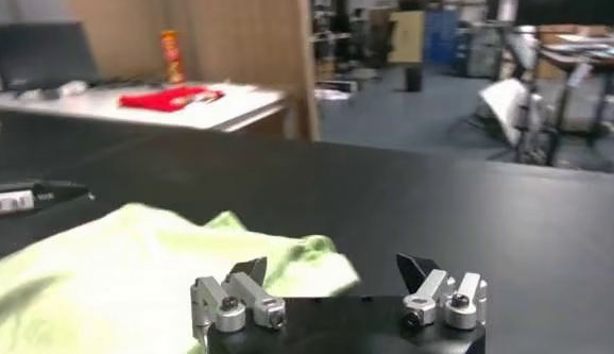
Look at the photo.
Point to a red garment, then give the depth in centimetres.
(x=171, y=97), 108 cm
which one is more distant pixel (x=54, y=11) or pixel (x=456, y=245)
Pixel (x=54, y=11)
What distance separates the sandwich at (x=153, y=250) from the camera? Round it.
I don't see any sandwich in this image.
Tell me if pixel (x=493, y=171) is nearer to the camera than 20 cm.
No
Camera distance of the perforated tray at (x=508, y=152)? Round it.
No perforated tray in view, so I can't say.
